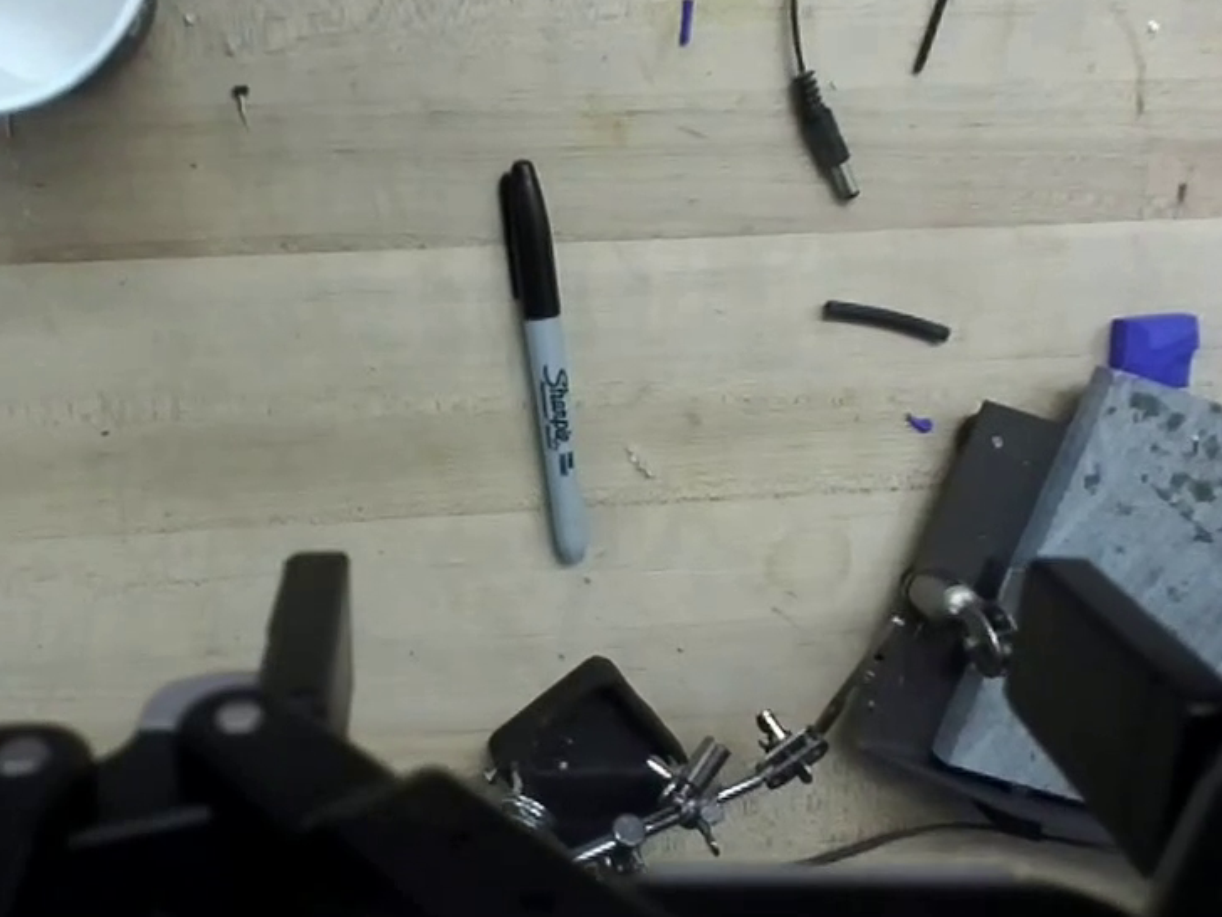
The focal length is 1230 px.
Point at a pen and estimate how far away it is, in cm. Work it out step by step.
Location: (534, 282)
Edges: (517, 162), (574, 562)
Apparent size = √((574 - 517)² + (562 - 162)²) = 404 px
True size ≈ 13.6 cm
Distance = focal length × true size / apparent size = 1230 × 13.6 / 404 = 41.4 cm
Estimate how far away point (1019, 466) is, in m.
0.427
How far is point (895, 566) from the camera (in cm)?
44.6
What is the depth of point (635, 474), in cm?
42.9
